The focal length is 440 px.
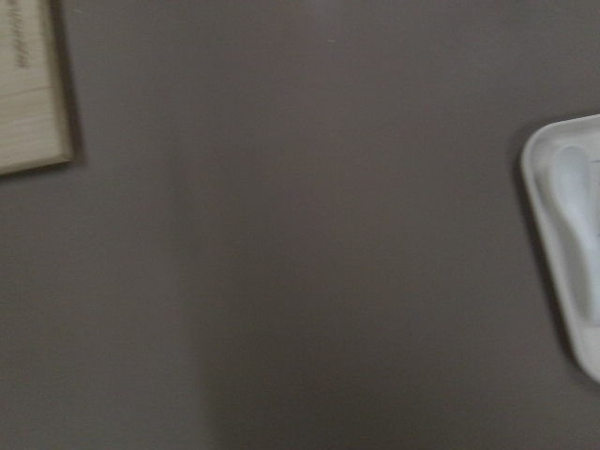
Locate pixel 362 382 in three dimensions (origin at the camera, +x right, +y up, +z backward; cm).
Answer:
(5.4, -13.5, -37.7)

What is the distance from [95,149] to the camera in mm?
408

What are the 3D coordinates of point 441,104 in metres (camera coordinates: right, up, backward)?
(0.123, 0.107, -0.381)

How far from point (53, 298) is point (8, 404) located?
0.359 feet

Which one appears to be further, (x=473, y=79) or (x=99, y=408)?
(x=99, y=408)

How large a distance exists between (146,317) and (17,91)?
0.237m

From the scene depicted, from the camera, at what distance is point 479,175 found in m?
0.373

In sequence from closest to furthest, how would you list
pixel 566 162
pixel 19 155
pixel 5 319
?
pixel 566 162 → pixel 19 155 → pixel 5 319

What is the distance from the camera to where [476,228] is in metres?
0.372

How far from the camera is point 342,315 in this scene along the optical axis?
1.255 ft

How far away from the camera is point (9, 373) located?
414 mm

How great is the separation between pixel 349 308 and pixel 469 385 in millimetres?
118

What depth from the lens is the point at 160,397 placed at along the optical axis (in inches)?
15.64

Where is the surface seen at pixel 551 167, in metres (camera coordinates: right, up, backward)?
(0.208, 0.050, -0.360)

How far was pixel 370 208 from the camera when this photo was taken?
38.3 centimetres

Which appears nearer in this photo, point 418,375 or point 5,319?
point 418,375

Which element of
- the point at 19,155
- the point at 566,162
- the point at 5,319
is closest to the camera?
the point at 566,162

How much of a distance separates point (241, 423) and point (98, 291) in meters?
0.179

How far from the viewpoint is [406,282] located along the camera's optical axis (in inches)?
14.85

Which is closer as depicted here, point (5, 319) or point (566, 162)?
point (566, 162)

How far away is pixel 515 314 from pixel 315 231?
0.183 m

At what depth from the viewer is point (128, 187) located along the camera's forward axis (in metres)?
0.406

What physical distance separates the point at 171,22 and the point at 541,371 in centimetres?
45.2
